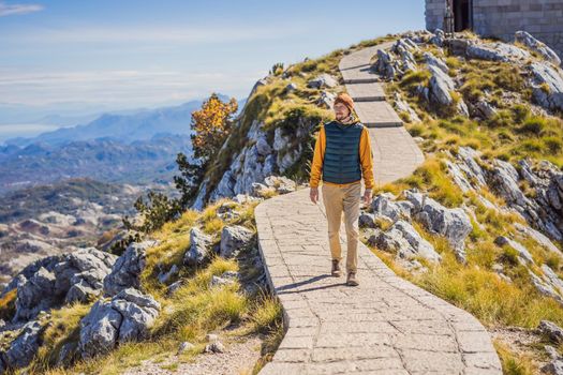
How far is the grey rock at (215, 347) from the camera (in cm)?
692.2
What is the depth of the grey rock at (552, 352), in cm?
632.8
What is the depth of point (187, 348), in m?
7.10
